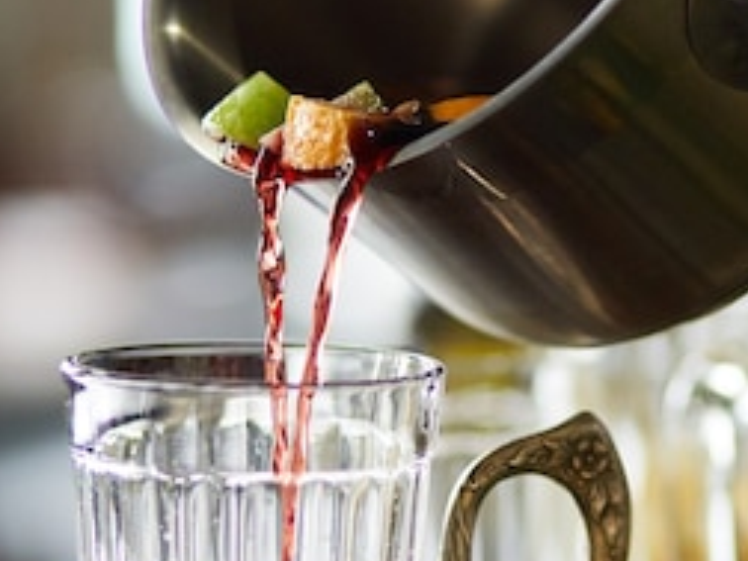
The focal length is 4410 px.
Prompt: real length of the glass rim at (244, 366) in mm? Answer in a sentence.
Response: I make the glass rim at (244, 366) about 74 mm.

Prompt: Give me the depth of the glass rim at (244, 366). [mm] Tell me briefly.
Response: About 865 mm.

